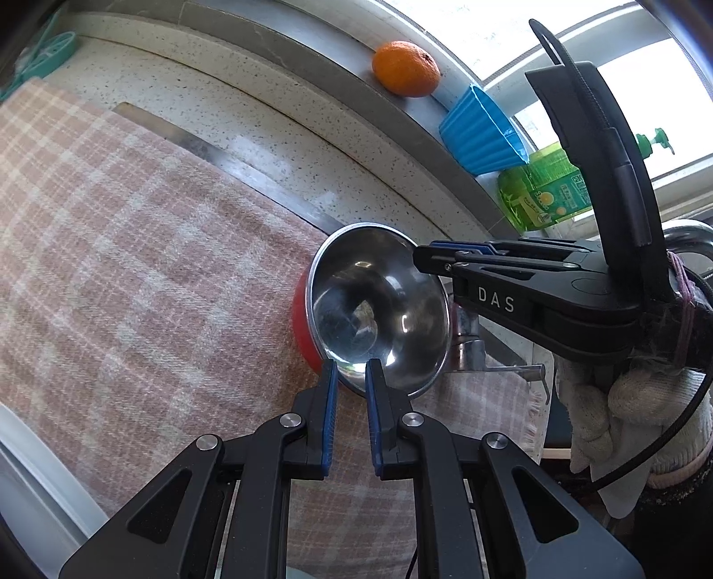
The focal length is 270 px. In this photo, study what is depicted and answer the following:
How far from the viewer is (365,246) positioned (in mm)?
183

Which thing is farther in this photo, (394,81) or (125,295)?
(394,81)

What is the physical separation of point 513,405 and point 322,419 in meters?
0.371

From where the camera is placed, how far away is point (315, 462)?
6.5cm

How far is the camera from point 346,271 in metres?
0.191

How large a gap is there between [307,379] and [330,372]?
0.253ft

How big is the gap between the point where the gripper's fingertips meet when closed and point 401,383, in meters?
0.056

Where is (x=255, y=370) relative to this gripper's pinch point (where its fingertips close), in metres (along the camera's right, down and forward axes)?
(-0.060, 0.012, 0.031)

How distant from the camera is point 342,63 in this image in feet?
0.682

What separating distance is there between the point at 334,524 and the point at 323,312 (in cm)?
17.0

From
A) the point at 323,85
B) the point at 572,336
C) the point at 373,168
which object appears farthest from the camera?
the point at 373,168

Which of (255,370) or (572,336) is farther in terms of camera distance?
(255,370)

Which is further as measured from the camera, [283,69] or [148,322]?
[283,69]

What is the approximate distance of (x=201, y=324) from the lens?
0.149 metres

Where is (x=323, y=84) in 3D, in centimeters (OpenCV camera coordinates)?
(-3.0, -22.5, 22.8)

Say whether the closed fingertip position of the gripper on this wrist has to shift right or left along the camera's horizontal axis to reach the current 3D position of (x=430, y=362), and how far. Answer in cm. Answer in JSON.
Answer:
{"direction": "right", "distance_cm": 5.4}

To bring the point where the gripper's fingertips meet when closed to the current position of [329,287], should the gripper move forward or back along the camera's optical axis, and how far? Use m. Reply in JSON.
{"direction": "forward", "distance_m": 0.058}

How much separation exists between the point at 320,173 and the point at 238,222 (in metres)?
0.128

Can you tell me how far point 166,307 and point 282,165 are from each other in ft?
0.586

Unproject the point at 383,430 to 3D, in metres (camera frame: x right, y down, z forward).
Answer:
(0.009, 0.040, 0.075)

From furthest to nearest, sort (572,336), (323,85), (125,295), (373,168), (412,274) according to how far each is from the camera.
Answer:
(373,168), (323,85), (412,274), (125,295), (572,336)

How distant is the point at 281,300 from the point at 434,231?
0.816 ft

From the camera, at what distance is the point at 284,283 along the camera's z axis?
18.7 cm

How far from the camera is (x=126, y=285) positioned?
0.126 meters

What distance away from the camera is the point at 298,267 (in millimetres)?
196

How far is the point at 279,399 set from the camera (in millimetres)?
165

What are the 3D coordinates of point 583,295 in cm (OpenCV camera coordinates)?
(7.1, 0.0, 6.2)
